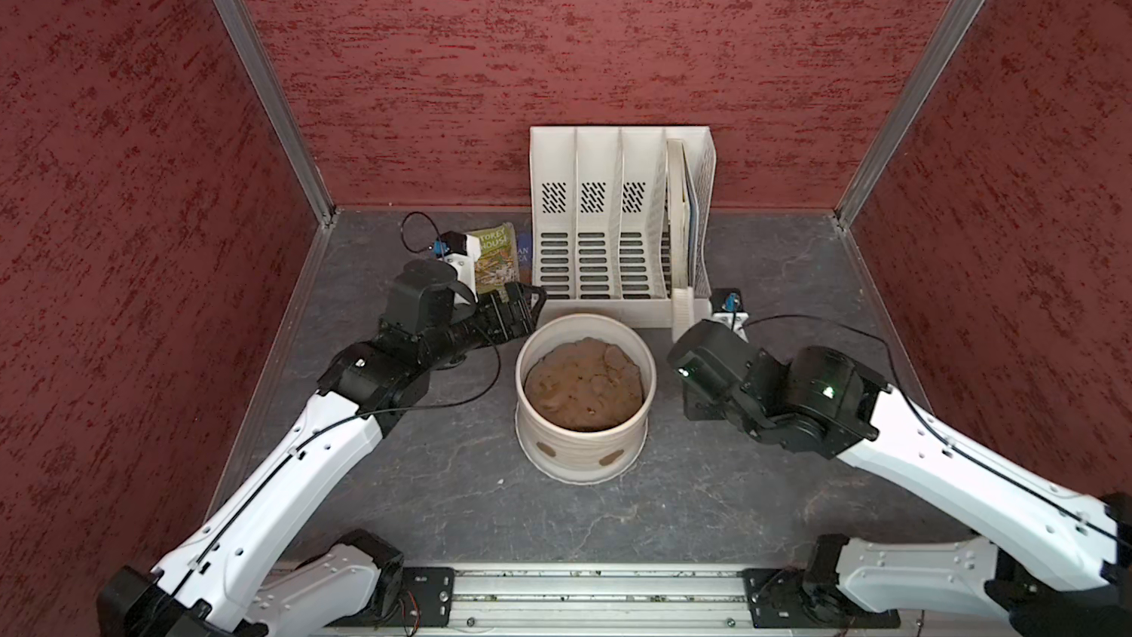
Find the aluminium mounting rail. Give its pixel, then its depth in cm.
(504, 604), 76.2 cm
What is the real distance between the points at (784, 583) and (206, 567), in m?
0.718
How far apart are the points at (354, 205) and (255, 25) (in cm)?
43.0
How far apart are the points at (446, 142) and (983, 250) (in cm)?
97.5
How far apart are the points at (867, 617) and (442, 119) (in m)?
1.025
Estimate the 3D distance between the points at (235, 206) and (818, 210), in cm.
120.1
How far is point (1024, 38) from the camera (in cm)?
79.8
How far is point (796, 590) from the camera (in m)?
0.762
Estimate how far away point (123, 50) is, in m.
0.698
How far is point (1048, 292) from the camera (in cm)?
75.8
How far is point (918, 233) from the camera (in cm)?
103.2
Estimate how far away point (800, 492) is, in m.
0.853
